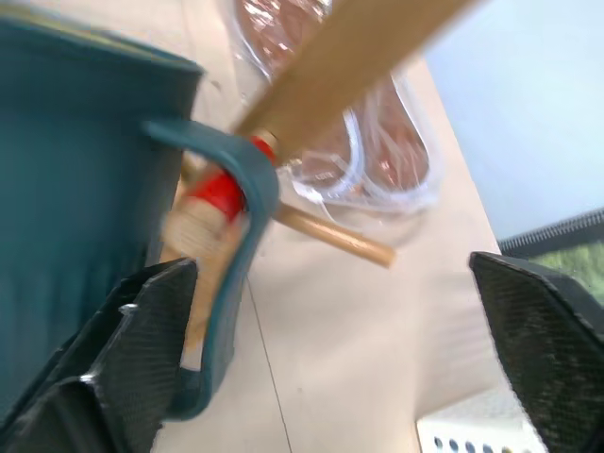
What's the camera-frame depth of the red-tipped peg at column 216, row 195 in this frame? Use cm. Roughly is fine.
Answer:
I'd say 9 cm.
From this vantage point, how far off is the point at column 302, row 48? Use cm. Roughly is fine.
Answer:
I'd estimate 10 cm.
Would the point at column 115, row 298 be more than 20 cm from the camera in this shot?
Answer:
no
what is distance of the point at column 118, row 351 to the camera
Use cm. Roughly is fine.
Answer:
Maybe 6 cm.
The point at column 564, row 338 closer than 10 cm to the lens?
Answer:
yes
